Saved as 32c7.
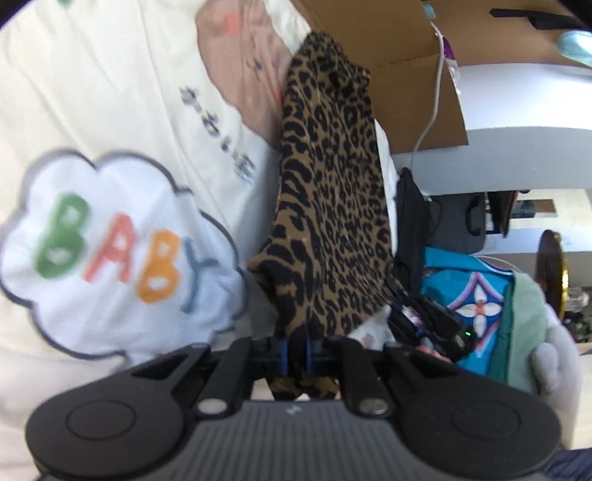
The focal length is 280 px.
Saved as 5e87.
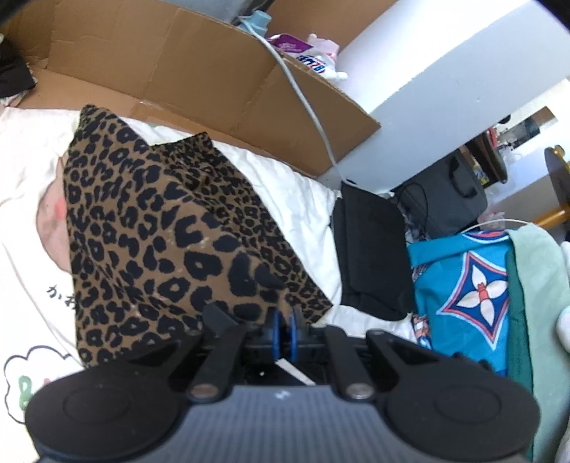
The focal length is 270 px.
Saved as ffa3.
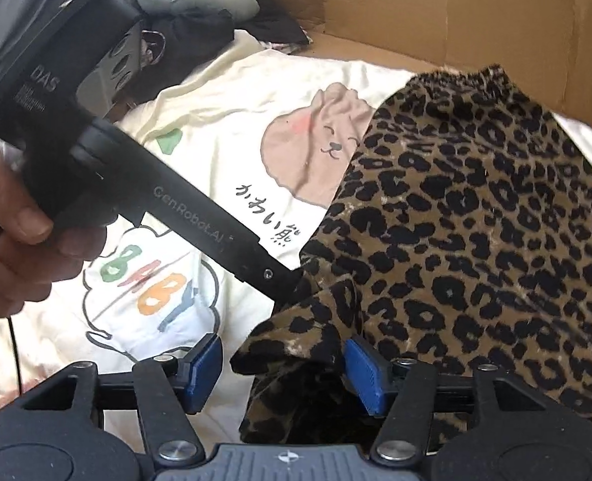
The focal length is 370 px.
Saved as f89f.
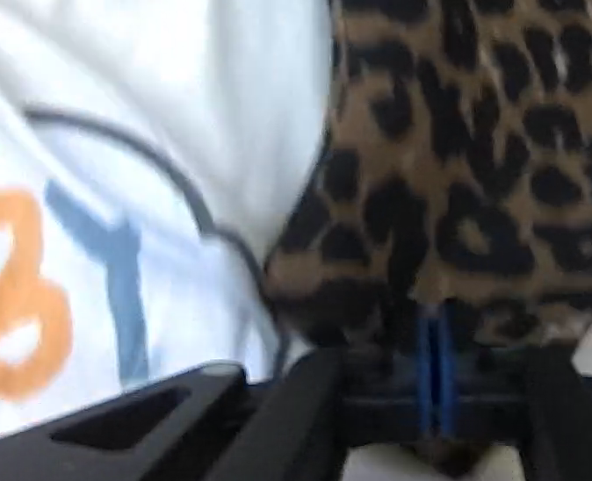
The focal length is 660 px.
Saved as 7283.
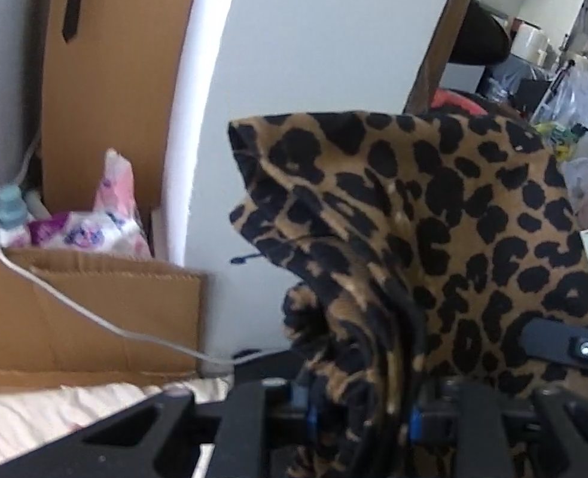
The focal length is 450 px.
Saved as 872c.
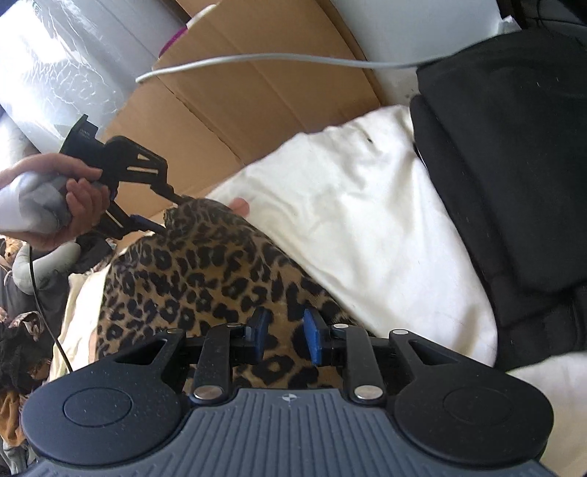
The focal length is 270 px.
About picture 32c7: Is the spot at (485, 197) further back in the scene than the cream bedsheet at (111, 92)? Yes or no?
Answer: yes
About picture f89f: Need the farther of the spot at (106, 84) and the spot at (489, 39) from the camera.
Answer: Looks like the spot at (489, 39).
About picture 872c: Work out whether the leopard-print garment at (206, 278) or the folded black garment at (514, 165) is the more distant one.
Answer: The leopard-print garment, I'd say.
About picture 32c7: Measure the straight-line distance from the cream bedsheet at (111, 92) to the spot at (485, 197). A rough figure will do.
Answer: I'd say 121 centimetres.
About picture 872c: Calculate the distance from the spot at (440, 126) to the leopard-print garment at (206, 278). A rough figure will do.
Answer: About 23 centimetres apart.
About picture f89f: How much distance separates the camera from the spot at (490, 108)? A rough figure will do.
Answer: It's roughly 17 centimetres from the lens.
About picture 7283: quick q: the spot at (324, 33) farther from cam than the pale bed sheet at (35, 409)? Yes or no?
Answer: no
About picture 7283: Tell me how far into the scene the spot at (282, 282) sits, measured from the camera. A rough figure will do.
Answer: Roughly 61 centimetres from the viewpoint.
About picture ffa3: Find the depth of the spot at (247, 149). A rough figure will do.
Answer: 42 centimetres, roughly.
